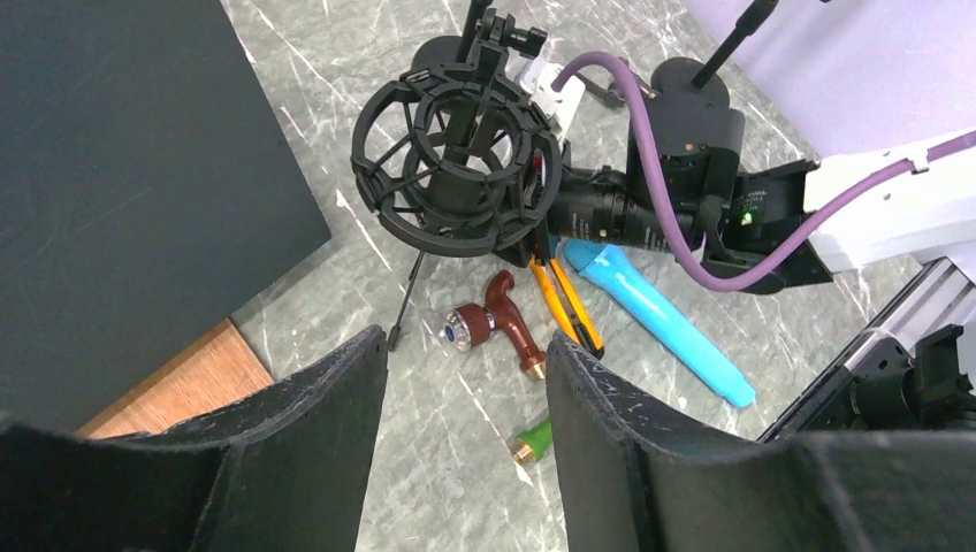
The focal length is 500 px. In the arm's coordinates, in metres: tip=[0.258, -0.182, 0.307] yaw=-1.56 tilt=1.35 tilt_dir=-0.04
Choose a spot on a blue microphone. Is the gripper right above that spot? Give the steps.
Blue microphone: at (597, 259)
Where the gripper would land: (393, 453)
Offset right in the image ≈ 0.175 m
Offset up in the image ≈ 0.180 m
Image right, in the arm's axes = (cos(yaw), sin(yaw)) = (cos(-1.56), sin(-1.56)) = (0.011, -1.000)
Image up, in the arm's axes = (-sin(yaw), cos(yaw)) = (1.000, 0.011)
Move = offset right * image right + offset up * image up = 0.175 * (0.011, -1.000) + 0.180 * (1.000, 0.011) = (0.182, -0.173) m
Target = tip + move = (0.258, -0.182) + (0.182, -0.173) = (0.440, -0.355) m
Distance to move = sqrt(0.182^2 + (-0.173)^2) = 0.251 m
Lined up (within 0.02 m)? 0.251 >= 0.02, so no
